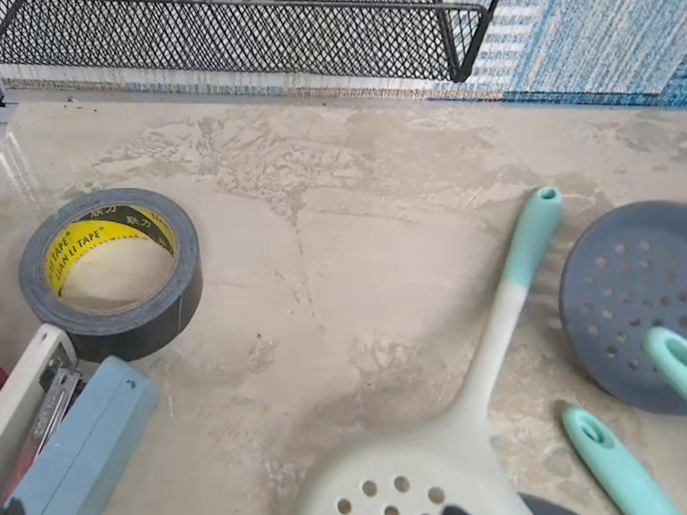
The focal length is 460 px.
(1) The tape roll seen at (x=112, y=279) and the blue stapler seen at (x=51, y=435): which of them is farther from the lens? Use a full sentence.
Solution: Checking the tape roll seen at (x=112, y=279) against the blue stapler seen at (x=51, y=435), the farther from the camera turns out to be the tape roll.
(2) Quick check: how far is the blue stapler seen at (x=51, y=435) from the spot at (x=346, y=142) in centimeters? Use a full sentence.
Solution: As the crow flies, the blue stapler seen at (x=51, y=435) to the spot at (x=346, y=142) is 28.2 centimeters.
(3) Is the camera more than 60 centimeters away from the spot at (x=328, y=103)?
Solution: no
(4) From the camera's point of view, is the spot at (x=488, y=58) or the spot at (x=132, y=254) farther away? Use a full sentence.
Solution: Of the spot at (x=132, y=254) and the spot at (x=488, y=58), the more remote from the camera is the spot at (x=488, y=58).
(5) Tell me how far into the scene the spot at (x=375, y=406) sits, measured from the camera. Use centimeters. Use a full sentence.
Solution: The spot at (x=375, y=406) has a depth from the camera of 24.9 centimeters.
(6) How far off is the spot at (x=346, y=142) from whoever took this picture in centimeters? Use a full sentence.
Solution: Relative to the camera, the spot at (x=346, y=142) sits at a depth of 37.4 centimeters.
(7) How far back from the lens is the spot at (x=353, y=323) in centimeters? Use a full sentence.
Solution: The depth of the spot at (x=353, y=323) is 27.6 centimeters.
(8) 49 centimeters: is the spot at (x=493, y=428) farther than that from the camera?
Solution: no
